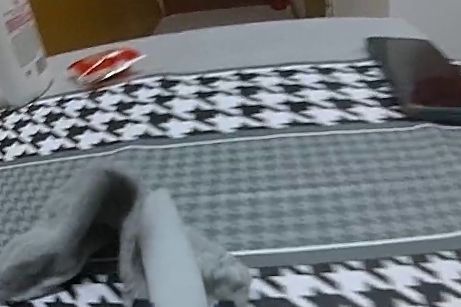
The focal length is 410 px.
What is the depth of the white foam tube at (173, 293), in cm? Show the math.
Actual size ≈ 1.9 cm
Edges: (149, 296), (204, 290)
Size in pixels = √((204 - 149)² + (296 - 290)²) = 55 px
Distance = focal length × actual size / size in pixels = 410 × 1.9 / 55 = 14.2 cm
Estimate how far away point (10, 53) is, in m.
0.366
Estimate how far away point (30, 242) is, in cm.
19.0
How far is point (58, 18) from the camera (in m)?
1.597
